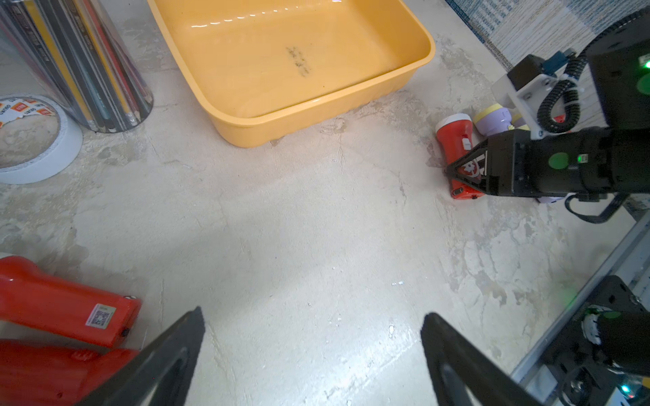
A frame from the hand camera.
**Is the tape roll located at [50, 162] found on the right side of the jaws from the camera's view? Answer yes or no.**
no

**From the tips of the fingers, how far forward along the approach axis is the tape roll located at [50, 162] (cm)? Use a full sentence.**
Along the tool axis, the tape roll located at [50, 162] sits beyond the tool tip by 16 centimetres.

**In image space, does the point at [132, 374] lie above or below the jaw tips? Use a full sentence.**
The point at [132, 374] appears below the jaw tips in the frame.

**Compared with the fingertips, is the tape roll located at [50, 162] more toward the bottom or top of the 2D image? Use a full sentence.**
The tape roll located at [50, 162] is nearer the top of the 2D image than the fingertips.

